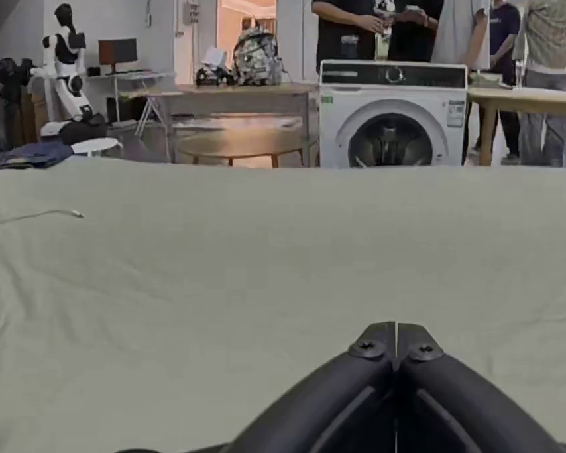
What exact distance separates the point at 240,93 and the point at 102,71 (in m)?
4.784

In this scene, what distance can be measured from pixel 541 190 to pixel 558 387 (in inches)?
23.62

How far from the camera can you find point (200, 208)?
75.7 centimetres

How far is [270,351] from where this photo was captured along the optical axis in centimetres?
39.2

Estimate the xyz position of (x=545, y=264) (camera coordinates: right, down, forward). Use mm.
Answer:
(370, 69, 451)

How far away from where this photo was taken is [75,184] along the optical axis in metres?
0.904

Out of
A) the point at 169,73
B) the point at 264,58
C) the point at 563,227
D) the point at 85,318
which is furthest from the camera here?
the point at 169,73

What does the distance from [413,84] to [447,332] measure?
1167 millimetres

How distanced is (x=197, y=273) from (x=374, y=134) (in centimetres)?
112.2

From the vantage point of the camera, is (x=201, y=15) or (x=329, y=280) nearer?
(x=329, y=280)

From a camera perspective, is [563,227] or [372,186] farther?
[372,186]

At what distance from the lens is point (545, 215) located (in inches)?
23.46

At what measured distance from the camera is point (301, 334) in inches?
16.13

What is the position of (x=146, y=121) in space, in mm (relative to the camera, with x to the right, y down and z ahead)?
(-1868, -1284, 4758)

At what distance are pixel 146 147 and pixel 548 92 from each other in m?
3.945

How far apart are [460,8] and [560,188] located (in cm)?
144.3

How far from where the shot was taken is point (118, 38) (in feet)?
17.508

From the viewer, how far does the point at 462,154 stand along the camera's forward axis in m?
1.368

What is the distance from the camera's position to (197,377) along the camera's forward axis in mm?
364

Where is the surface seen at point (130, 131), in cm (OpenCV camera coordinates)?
(-220.6, -121.5, 503.5)

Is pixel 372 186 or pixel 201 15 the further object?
pixel 201 15

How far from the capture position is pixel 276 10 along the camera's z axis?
5.743m

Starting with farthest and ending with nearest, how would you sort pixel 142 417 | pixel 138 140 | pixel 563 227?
pixel 138 140 > pixel 563 227 > pixel 142 417
